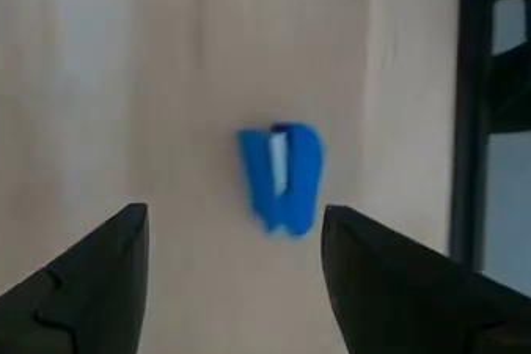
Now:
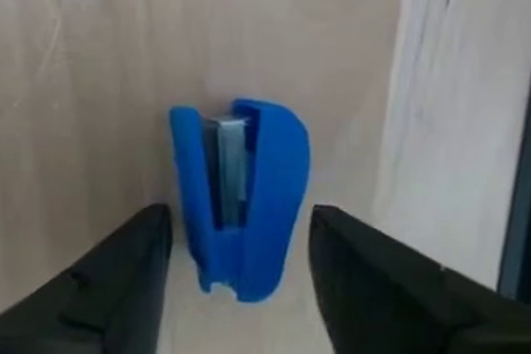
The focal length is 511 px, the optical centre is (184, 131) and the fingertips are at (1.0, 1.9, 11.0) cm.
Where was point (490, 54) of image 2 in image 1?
[426, 79]
